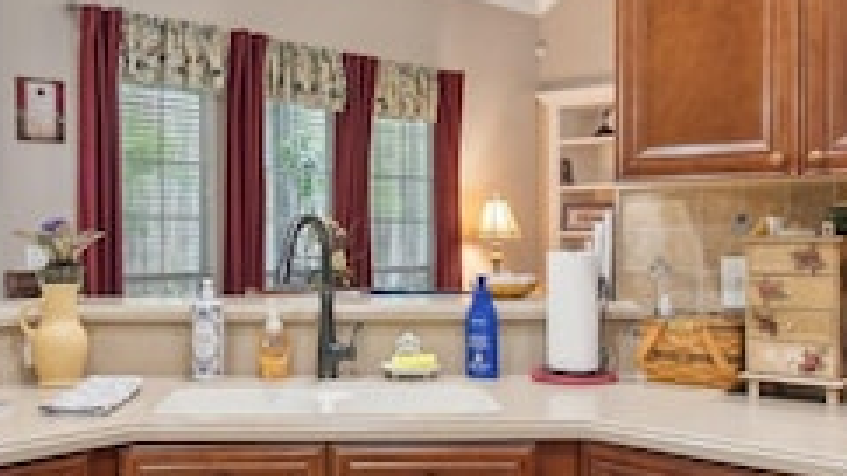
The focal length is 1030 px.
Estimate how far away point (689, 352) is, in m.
2.278
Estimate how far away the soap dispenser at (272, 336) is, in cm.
250.4
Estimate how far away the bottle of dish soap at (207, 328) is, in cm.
249.9
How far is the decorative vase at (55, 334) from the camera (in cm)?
238.3
